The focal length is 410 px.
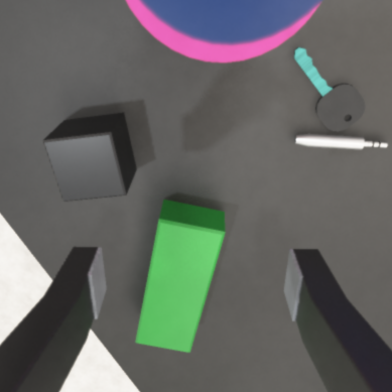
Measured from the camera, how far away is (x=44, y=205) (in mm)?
260

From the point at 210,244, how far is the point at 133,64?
0.11 metres

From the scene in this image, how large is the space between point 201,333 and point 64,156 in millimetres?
177

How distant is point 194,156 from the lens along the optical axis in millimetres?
240

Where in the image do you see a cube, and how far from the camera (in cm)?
(92,157), 20.5 cm

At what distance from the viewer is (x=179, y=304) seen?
0.854 feet

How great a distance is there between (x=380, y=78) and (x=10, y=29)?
19.4 centimetres

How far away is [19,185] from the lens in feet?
0.83

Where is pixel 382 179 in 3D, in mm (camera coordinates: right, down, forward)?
(110, -9, 242)

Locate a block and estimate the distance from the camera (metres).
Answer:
(179, 274), 0.249 metres

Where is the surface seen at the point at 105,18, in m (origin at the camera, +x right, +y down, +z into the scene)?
(-0.045, -0.090, 0.207)

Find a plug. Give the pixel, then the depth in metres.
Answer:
(336, 141), 0.225 metres

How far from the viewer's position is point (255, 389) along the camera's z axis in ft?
1.10

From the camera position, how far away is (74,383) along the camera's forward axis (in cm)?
154.4

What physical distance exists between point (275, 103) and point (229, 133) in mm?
30

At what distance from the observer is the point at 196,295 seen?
25.6 cm

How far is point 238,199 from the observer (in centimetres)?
25.2

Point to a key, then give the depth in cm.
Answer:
(333, 96), 21.8 cm
